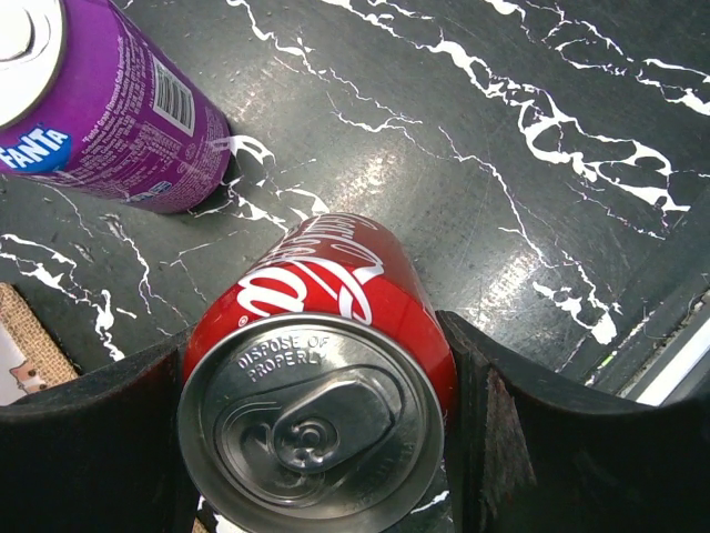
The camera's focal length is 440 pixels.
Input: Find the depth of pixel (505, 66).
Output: Roughly 0.22 meters.
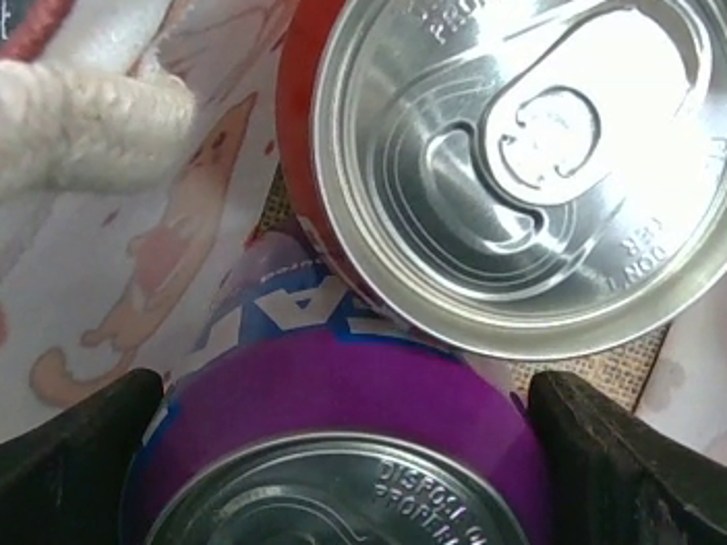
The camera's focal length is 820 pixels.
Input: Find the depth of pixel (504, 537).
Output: Roughly 0.10 meters.
